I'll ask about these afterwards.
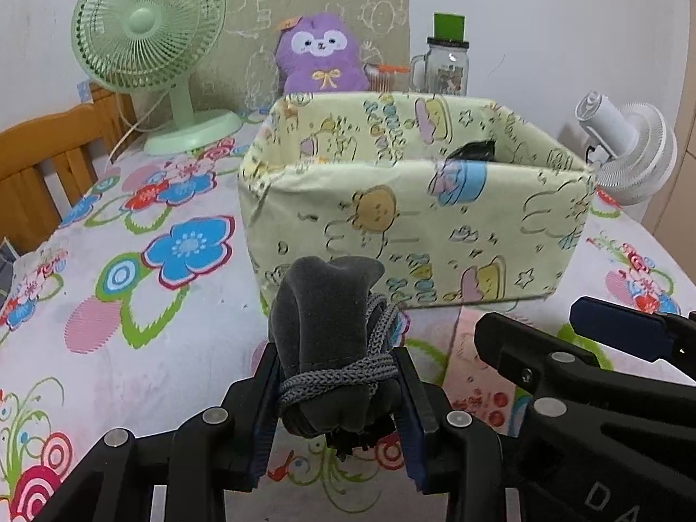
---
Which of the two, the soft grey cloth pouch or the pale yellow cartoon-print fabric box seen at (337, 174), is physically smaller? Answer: the soft grey cloth pouch
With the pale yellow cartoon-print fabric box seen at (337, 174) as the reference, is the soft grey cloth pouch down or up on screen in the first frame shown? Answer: down
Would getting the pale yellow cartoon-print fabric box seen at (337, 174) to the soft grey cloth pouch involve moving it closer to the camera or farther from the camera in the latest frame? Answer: closer
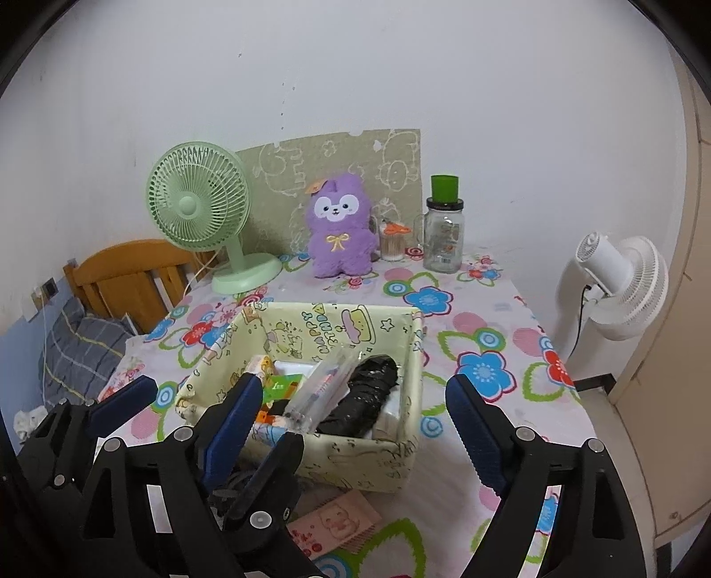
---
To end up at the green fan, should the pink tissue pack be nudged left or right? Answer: left
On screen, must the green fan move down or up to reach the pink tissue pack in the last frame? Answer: down
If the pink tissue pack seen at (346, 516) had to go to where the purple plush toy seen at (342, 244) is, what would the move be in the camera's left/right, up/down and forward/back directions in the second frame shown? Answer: left by 1.6 cm, up by 29.7 cm, forward by 34.2 cm
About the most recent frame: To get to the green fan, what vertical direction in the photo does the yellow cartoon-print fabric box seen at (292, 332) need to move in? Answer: up
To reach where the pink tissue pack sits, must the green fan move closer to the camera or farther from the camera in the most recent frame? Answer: closer
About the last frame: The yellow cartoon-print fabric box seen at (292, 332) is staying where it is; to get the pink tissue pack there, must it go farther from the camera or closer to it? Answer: farther
